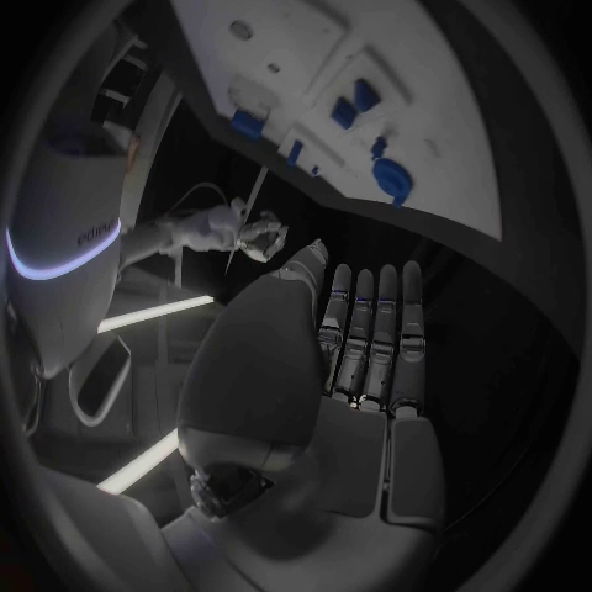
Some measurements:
hey which is further back, the point at x=376, y=193 or the point at x=406, y=183
The point at x=376, y=193
Camera distance of the point at x=423, y=189, in centimeters? Spell it out.
Seventeen centimetres
Length of the straight line joining the point at x=352, y=174 and the point at x=352, y=152, in centimeters? Spell it out.
Seven centimetres
Calculate the distance from the point at x=423, y=189 to the point at x=329, y=163. Give it in centimeters. Spell it out.
Sixteen centimetres
Depth to the point at x=352, y=152, please. Give it in centimeters. Spell it out.
Twenty-one centimetres
